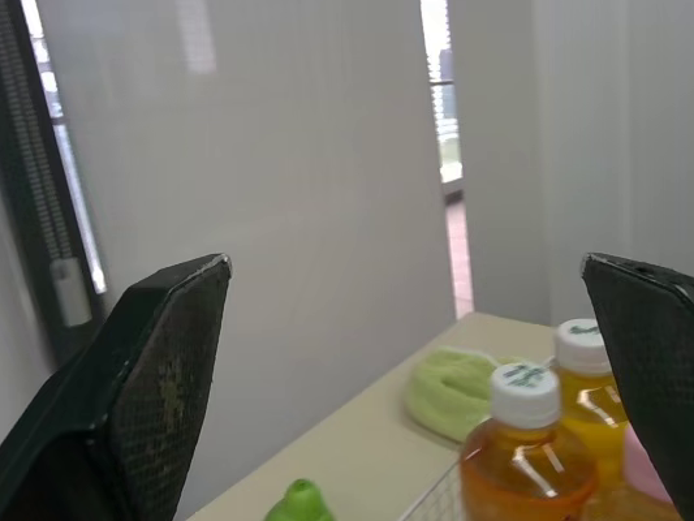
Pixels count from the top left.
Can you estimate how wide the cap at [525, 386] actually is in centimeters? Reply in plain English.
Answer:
It measures about 2.7 cm.
